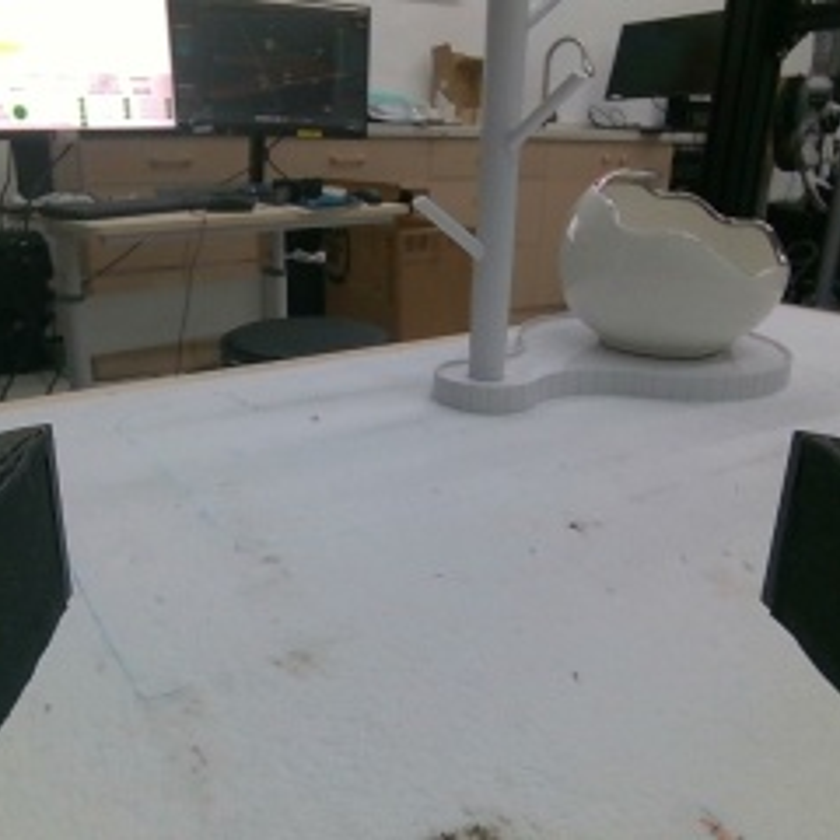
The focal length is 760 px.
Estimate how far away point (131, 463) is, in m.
0.344
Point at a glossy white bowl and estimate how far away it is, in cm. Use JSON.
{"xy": [670, 271], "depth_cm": 42.5}
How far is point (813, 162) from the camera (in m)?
3.490
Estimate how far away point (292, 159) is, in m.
2.531
